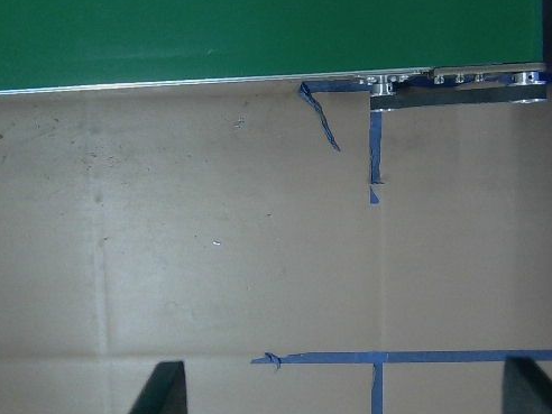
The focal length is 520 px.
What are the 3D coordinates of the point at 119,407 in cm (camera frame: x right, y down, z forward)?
(-14.4, 18.5, 49.9)

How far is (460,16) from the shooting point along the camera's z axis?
353mm

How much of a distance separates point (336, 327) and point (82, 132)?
28.3 centimetres

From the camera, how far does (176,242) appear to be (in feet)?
1.546

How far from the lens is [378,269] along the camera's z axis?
0.457 m

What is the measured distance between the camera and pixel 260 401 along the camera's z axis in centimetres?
48.5

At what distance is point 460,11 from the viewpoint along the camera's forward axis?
0.353m

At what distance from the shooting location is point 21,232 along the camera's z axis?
483 millimetres

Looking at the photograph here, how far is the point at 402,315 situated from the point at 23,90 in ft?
1.177

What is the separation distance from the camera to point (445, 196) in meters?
0.442

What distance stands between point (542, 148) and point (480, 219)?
0.261 ft

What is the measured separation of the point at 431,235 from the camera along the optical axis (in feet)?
1.470

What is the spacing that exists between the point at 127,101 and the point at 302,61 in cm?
17.3

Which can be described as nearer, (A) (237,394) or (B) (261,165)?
(B) (261,165)

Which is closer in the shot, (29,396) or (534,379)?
(534,379)

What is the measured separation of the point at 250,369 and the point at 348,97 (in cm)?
26.0

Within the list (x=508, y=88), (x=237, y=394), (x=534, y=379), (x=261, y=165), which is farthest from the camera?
(x=237, y=394)

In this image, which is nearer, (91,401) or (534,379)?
(534,379)

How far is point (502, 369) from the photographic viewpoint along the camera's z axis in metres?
0.461

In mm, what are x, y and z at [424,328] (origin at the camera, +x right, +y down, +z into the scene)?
(132, 108, 460)

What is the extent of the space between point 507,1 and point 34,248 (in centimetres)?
44.3

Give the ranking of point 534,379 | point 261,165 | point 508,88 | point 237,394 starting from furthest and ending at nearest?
point 237,394, point 261,165, point 508,88, point 534,379

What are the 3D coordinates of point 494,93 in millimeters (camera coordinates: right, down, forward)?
(156, -81, 359)
